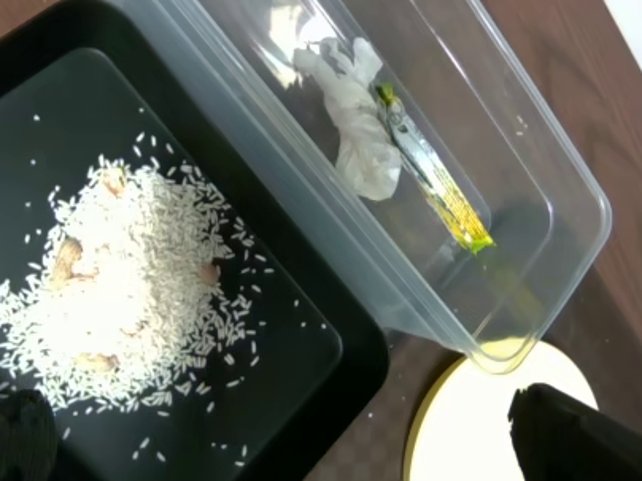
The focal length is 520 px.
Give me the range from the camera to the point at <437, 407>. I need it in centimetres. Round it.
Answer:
Its depth is about 37 cm.
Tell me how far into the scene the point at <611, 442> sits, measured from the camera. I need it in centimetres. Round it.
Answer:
About 7 cm.
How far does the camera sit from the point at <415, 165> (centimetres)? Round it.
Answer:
About 33 cm from the camera.
